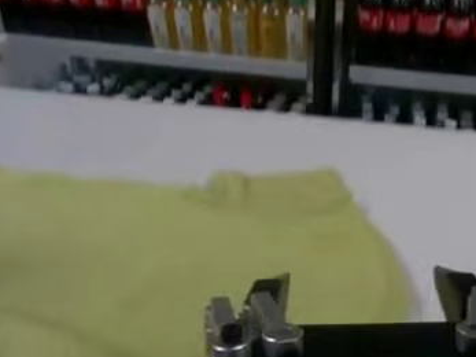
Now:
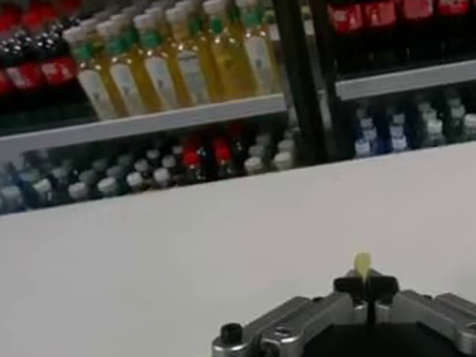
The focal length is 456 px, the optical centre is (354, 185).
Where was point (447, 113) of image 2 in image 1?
[434, 114]
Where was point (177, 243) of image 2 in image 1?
[219, 140]
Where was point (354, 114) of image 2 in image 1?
[359, 97]
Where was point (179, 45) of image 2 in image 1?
[233, 5]
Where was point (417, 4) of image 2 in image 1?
[428, 22]
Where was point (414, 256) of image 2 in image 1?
[361, 178]
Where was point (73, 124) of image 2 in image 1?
[133, 45]
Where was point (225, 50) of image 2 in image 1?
[269, 18]
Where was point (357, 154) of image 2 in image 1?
hidden
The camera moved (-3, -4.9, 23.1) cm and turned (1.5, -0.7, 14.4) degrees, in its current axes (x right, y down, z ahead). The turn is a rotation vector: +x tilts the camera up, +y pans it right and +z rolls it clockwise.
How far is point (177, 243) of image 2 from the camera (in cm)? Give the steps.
In image 1: (219, 140)
Lens distortion: small
With the camera's turn undone = (219, 140) rotated by (-1.5, 0.7, -14.4) degrees = (220, 186)
Parallax in y = 186 - 243 = -57 px
Pixels from centre = 186 - 185 = 1 px
Depth = (focal length × move down - pixels from centre × move ahead) / parallax = (456 × (-4.9) - 1 × 23.1) / (-57) = (-2234.4 - 23.1) / (-57) = -2257.5 / (-57) = 39.6 cm
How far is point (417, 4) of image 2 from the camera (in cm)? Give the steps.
In image 1: (428, 22)
Lens distortion: small
With the camera's turn undone = (428, 22) rotated by (-1.5, 0.7, -14.4) degrees = (392, 21)
Parallax in x = 392 - 417 = -25 px
Pixels from centre = 392 - 354 = 38 px
Depth = (focal length × move right - pixels from centre × move ahead) / parallax = (456 × (-3) - 38 × 23.1) / (-25) = (-1368 - 877.8) / (-25) = -2245.8 / (-25) = 89.8 cm
